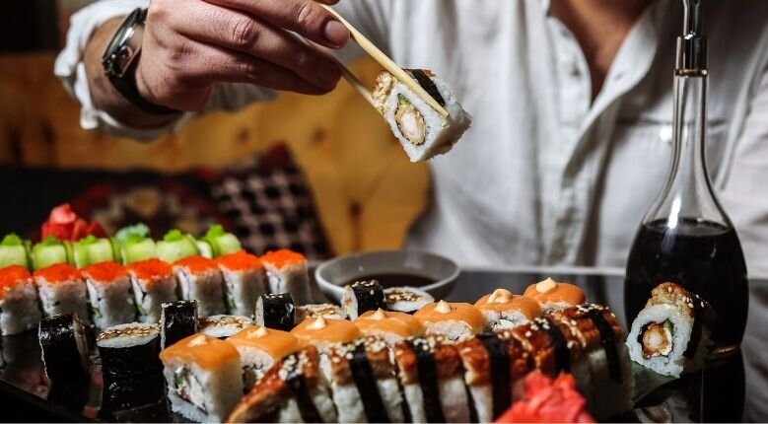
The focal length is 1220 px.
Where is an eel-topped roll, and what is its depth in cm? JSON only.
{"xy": [421, 114], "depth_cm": 75.5}
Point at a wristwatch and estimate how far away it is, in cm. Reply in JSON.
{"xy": [128, 62], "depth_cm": 94.3}
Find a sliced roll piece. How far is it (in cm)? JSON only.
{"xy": [261, 351], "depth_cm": 68.8}
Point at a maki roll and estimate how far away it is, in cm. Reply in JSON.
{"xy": [601, 357], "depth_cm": 68.7}
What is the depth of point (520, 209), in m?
1.14
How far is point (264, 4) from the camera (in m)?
0.79
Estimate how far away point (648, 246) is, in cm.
79.1
